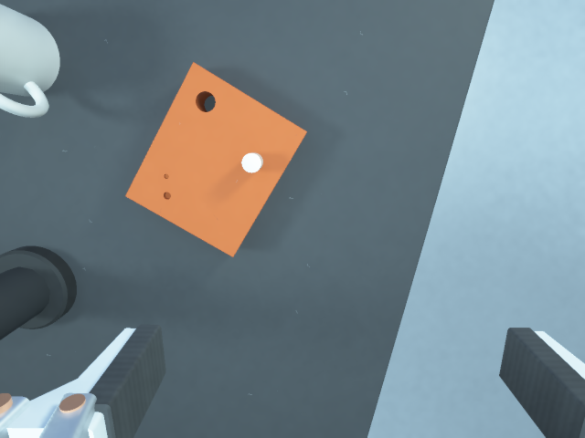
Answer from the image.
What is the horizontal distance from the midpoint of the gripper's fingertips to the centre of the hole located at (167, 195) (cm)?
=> 13.7
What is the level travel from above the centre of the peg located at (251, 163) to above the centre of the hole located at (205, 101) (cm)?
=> 6.9
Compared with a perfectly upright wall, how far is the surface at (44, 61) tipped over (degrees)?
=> 0
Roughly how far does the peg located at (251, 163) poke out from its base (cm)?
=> 2.0
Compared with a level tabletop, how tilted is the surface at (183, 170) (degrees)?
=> 0
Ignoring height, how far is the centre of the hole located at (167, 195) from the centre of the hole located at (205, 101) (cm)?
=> 9.6
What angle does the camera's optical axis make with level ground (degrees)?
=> 78
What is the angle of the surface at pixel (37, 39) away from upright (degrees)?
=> 0
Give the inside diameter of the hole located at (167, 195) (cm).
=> 0.7
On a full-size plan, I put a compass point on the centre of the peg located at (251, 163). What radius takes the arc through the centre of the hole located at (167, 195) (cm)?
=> 9.1
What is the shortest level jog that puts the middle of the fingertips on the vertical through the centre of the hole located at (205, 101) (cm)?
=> 13.3
